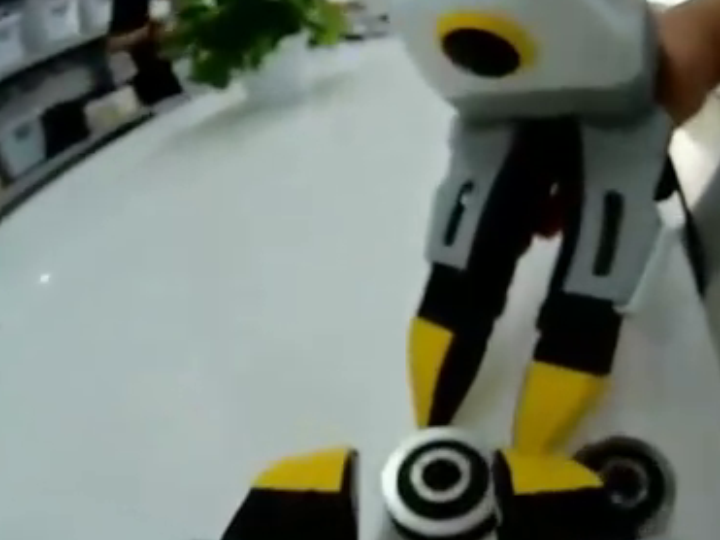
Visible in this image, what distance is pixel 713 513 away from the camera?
0.09 meters

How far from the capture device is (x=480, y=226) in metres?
0.14

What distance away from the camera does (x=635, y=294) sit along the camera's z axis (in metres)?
0.10

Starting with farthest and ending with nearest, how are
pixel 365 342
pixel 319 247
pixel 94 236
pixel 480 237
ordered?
pixel 94 236, pixel 319 247, pixel 365 342, pixel 480 237

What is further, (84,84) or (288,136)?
(84,84)

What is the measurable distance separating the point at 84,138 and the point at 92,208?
1.76 metres

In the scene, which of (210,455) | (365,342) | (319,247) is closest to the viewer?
(210,455)

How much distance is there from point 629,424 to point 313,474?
0.13 m

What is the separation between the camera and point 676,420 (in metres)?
0.13

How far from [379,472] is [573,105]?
150 millimetres

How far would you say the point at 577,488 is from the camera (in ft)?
0.25

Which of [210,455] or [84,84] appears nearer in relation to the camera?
[210,455]

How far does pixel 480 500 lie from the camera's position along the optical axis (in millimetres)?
113

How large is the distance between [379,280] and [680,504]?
19.8cm

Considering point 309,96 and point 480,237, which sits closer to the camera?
point 480,237

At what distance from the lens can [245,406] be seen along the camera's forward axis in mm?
189

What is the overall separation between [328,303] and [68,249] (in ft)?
1.29

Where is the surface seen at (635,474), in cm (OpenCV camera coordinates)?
(8.8, 7.0, 10.1)

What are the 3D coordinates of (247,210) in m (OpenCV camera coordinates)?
(-0.105, -0.054, 0.370)

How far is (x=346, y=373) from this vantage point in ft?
0.64

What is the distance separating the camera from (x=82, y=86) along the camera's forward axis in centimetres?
194.8

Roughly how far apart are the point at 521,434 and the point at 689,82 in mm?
160

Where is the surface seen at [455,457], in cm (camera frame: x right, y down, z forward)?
(3.0, 6.4, 12.6)
